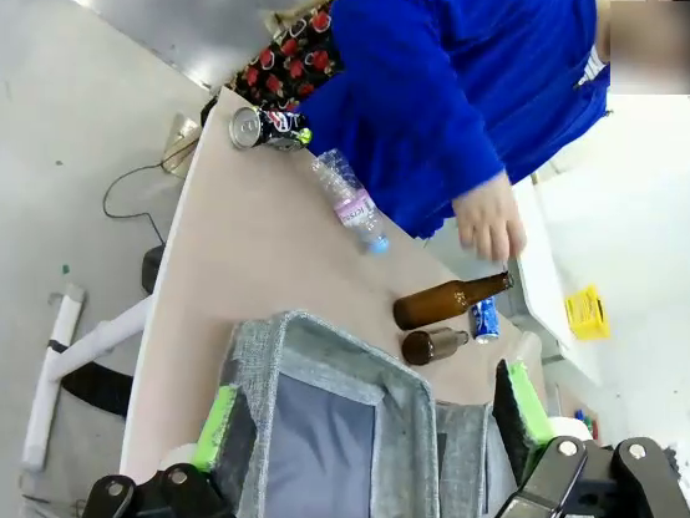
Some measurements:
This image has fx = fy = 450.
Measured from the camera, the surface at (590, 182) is 2.02 metres away.
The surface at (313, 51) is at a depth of 1.11 metres.
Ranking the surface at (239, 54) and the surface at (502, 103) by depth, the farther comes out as the surface at (239, 54).
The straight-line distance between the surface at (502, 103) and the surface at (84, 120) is 1.23 metres.
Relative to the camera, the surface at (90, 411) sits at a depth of 0.96 metres.
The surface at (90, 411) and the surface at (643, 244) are 2.64 metres apart.
